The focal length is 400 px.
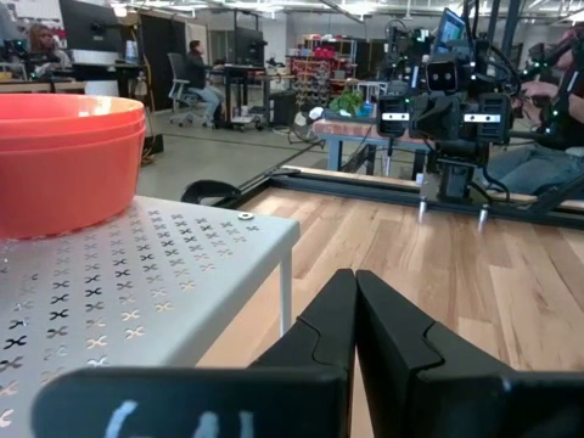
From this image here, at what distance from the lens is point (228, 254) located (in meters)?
0.193

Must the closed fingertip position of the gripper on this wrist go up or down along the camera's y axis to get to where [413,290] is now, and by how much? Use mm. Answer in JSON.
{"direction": "down", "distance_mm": 61}

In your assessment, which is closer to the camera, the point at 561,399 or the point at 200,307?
the point at 561,399

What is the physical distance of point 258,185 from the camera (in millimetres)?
738

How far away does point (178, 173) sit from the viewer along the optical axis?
10.251 ft

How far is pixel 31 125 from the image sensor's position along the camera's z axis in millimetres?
186

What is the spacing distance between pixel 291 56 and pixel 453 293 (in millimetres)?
4278

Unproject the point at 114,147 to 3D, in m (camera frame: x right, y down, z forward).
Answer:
(-0.096, -0.039, 0.223)

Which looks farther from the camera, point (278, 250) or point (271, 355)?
point (278, 250)

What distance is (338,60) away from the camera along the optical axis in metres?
4.065

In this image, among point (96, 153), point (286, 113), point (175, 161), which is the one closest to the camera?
point (96, 153)

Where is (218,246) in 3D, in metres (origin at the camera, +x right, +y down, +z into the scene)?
(-0.036, 0.014, 0.199)

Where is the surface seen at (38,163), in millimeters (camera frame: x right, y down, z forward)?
(-118, -26, 193)

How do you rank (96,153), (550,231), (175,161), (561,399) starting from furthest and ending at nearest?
(175,161) → (550,231) → (96,153) → (561,399)

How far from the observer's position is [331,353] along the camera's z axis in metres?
0.061

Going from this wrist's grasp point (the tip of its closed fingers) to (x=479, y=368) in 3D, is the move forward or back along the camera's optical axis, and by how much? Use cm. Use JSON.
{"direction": "back", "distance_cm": 5.3}

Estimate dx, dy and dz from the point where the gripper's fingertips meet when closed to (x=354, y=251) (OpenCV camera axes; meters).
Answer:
(0.065, 0.023, 0.411)

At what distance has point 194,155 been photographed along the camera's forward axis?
11.886 feet

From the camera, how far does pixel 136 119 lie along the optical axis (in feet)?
0.780

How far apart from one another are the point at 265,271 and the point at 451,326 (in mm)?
255

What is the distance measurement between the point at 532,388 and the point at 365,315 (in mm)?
51

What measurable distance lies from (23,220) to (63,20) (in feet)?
13.489

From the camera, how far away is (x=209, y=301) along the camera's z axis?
0.531 feet

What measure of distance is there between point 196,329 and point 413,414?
10.6cm

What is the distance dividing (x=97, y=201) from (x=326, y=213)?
1.450ft

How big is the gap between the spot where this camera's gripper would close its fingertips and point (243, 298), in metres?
0.086

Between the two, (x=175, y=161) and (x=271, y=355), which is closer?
(x=271, y=355)
